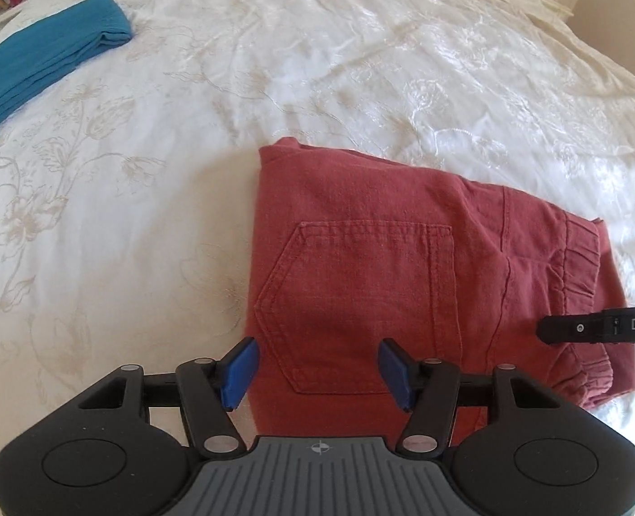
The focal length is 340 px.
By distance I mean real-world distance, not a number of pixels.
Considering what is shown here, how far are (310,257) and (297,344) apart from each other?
0.161 ft

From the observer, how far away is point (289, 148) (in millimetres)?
232

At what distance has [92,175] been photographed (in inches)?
9.34

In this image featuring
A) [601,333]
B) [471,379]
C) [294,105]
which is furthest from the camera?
[294,105]

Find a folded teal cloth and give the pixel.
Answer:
[38, 61]

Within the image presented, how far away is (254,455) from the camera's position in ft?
0.187

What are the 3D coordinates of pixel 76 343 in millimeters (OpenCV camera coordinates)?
(-167, 57, 183)

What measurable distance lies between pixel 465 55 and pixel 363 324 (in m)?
0.432

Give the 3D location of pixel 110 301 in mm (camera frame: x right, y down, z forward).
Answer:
(-143, 28, 199)

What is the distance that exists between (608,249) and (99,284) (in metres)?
0.444

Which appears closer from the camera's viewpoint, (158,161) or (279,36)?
(158,161)

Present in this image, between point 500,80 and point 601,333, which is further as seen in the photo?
point 500,80

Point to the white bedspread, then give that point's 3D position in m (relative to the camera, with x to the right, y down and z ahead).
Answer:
(367, 57), at (0.058, -0.237, 0.343)

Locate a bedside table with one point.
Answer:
(4, 19)

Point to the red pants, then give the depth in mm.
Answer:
[367,274], 186 mm

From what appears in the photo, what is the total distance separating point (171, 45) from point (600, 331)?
1.641 ft

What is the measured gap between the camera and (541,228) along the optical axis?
224 mm

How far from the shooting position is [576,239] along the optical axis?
8.76 inches

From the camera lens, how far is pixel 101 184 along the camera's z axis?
0.769 ft

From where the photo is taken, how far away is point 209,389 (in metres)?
0.082

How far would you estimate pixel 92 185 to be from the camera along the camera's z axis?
23.3 cm
